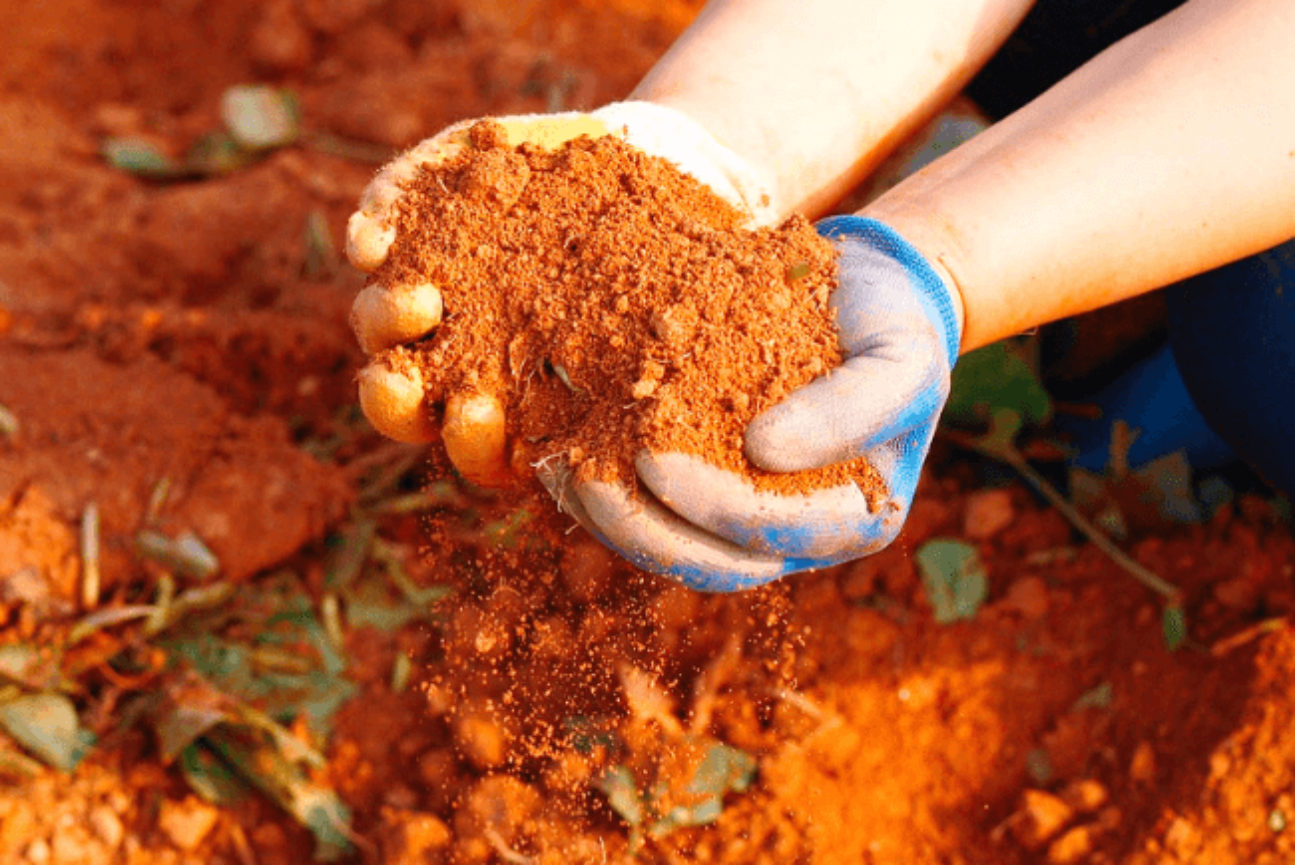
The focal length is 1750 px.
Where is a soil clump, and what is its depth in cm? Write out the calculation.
Position in the image: (614, 305)
Edges: (399, 218), (881, 481)
Apparent size = sqrt((881 - 399)**2 + (481 - 218)**2) = 549 px
Real size ~ 21.5 cm
Distance from the camera = focal length * real size / apparent size = 1750 * 21.5 / 549 = 68.5 cm
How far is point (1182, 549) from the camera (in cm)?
91.4
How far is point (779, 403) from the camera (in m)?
0.651
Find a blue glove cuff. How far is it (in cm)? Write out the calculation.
Position in the image: (911, 264)
Edges: (835, 216), (961, 329)
Apparent size = sqrt((961 - 835)**2 + (329 - 216)**2) = 169 px
Real size ~ 6.8 cm
Distance from the camera = focal length * real size / apparent size = 1750 * 6.8 / 169 = 70.4 cm
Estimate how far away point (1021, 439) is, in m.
0.982
